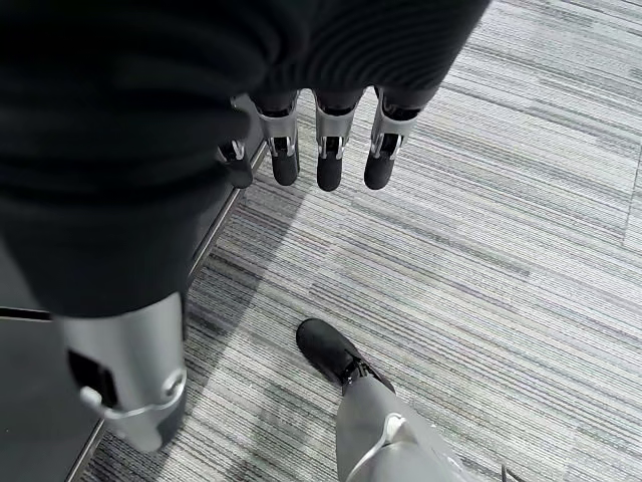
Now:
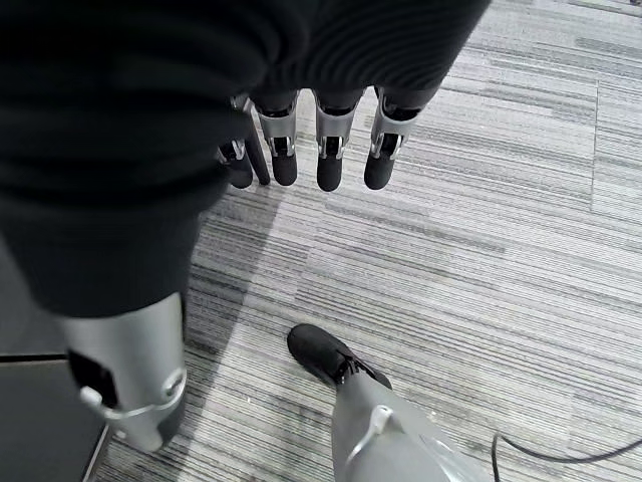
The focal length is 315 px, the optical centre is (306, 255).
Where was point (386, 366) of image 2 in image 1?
[392, 372]
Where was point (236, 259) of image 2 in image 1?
[255, 245]
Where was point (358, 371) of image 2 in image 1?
[366, 374]
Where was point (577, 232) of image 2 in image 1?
[605, 266]
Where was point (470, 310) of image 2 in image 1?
[485, 329]
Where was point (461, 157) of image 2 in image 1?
[497, 173]
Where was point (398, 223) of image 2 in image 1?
[423, 231]
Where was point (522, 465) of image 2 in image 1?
out of view
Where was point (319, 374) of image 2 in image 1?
[324, 370]
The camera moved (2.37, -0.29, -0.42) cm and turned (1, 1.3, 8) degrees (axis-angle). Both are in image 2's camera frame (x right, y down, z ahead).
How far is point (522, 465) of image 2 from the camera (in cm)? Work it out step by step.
Same point in image 1: out of view, so can't triangulate
Depth by eye: about 48.8 cm
